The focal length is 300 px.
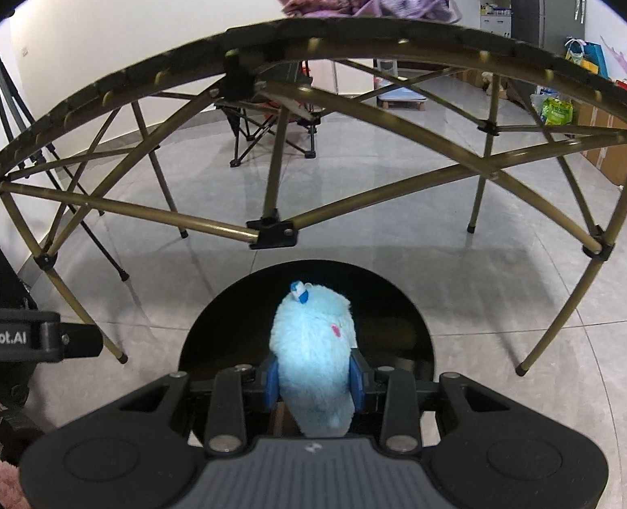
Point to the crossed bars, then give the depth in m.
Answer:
(274, 232), 0.285 m

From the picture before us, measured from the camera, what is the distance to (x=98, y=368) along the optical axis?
0.522 meters

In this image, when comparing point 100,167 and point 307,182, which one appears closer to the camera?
point 307,182

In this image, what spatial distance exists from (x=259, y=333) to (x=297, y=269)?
10.1 cm

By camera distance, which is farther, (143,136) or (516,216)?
(516,216)

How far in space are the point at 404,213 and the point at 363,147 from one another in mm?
512

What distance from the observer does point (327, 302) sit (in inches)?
5.50

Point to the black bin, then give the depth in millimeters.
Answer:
(411, 317), 256 millimeters

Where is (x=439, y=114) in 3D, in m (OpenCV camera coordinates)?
(0.770, -0.886, 1.608)

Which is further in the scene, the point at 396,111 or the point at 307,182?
the point at 396,111

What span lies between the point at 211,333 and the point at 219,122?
6.122 ft

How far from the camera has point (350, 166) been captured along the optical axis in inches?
42.21

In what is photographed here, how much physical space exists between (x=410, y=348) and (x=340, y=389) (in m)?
0.165

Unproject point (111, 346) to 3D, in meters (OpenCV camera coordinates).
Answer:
(-0.420, 0.180, 0.499)

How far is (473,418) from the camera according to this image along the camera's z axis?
0.057m

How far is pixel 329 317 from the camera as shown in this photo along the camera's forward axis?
0.132m

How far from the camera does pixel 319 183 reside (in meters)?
0.995

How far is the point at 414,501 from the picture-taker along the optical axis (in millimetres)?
35

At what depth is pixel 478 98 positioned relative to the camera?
2215mm
